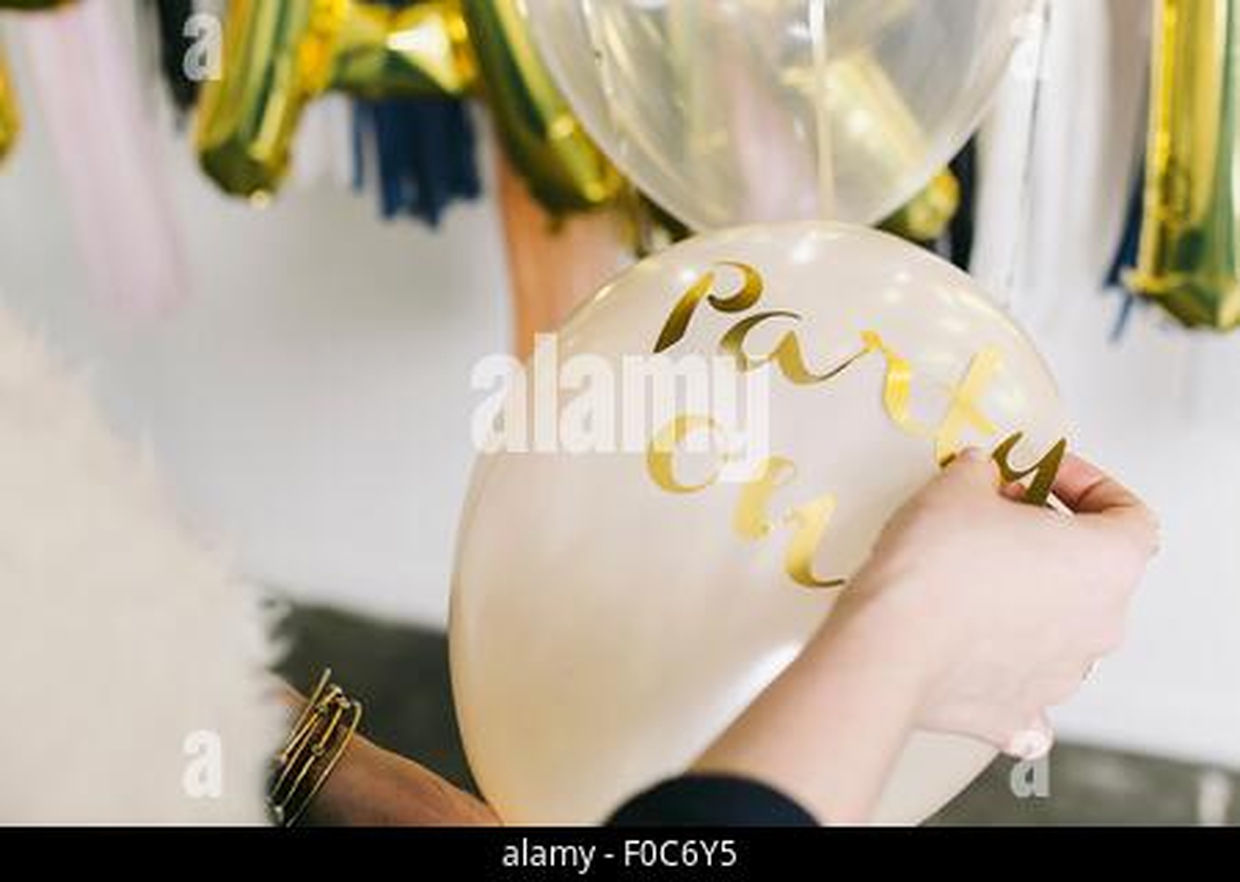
### Q: distance between the spot at pixel (544, 497) and the gold bangle bracelet at pixel (312, 751)? Use centimeters. Answer in a sentence.
Measured in 3D, the distance from the spot at pixel (544, 497) to the gold bangle bracelet at pixel (312, 751) is 15.9 cm.

### Check if the spot at pixel (643, 632) is closer to camera than the spot at pixel (778, 119). True or false?
true

### The spot at pixel (544, 497) and the spot at pixel (566, 17): which is further from the camera? Answer in a sentence.
Between the spot at pixel (544, 497) and the spot at pixel (566, 17), the more distant from the lens is the spot at pixel (566, 17).

### How far away from the viewer does the gold bangle bracelet at pixel (312, 751) sit? Use centimeters. Answer in a sentence.
In camera coordinates, the gold bangle bracelet at pixel (312, 751) has a depth of 91.1 cm.

### In three-dimensional space, how far apart are the spot at pixel (643, 632) and the spot at pixel (778, 119)? Use centimeters. Answer in a sentence.
Taking depth into account, the spot at pixel (643, 632) and the spot at pixel (778, 119) are 27.6 cm apart.

